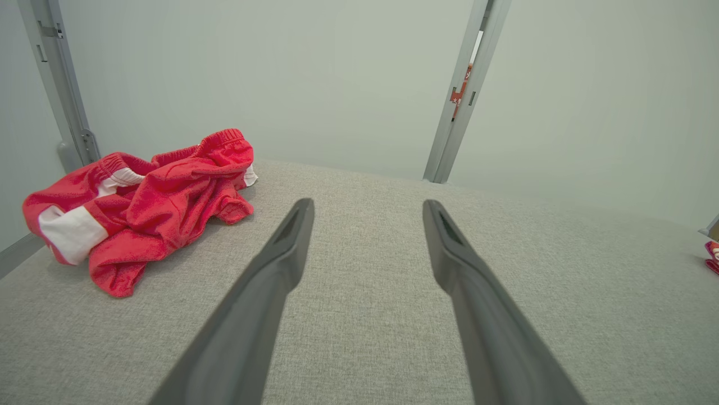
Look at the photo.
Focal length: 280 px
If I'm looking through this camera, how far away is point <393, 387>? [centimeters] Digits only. 18.5
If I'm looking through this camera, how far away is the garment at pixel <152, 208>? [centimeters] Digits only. 24.1
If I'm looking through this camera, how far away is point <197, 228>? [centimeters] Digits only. 26.6
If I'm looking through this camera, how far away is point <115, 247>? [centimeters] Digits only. 21.8
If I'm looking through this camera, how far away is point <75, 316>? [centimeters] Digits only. 19.2
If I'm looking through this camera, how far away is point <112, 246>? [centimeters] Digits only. 21.9
